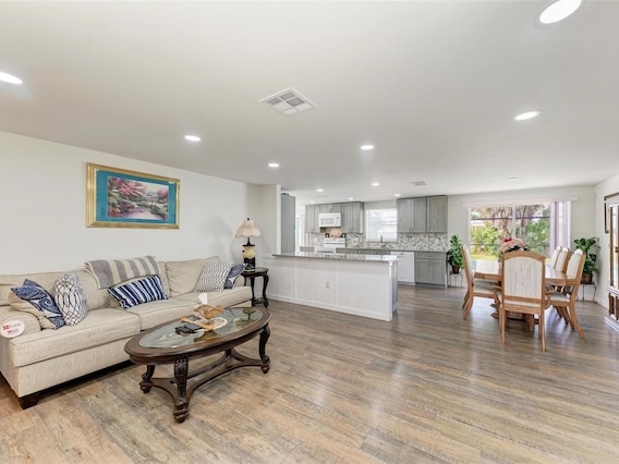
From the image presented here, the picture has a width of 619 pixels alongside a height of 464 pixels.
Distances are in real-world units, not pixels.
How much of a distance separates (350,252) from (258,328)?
5.62m

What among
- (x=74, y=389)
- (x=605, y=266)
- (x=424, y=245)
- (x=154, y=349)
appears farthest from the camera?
(x=424, y=245)

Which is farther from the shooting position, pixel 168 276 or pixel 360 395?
pixel 168 276

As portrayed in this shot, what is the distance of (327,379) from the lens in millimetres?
2393

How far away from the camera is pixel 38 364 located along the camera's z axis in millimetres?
2183

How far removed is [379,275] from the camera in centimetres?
407

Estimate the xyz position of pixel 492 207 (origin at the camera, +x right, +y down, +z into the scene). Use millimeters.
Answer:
(4298, -576, 6162)

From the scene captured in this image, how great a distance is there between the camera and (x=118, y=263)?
11.1ft

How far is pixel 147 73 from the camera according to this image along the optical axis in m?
1.70

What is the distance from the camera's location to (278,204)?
542 cm

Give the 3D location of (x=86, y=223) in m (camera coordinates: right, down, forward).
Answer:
(-2.59, -0.10, 3.31)

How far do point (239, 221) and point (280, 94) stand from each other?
3625 mm

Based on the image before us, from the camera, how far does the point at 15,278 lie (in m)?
2.67

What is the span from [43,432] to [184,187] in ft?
10.5

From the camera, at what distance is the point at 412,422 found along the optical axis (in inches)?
72.1

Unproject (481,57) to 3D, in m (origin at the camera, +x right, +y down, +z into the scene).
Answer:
(0.93, -0.95, 1.42)

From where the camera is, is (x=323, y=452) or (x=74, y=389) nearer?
(x=323, y=452)

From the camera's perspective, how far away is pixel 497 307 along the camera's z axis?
4.25 m

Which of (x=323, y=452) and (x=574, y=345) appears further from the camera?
(x=574, y=345)

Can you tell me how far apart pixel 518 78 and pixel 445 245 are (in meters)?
5.68

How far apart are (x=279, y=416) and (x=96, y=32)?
248cm

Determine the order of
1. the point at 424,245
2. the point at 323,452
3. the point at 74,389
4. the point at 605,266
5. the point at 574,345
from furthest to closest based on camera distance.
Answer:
the point at 424,245 → the point at 605,266 → the point at 574,345 → the point at 74,389 → the point at 323,452

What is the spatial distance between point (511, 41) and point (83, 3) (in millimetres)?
1963
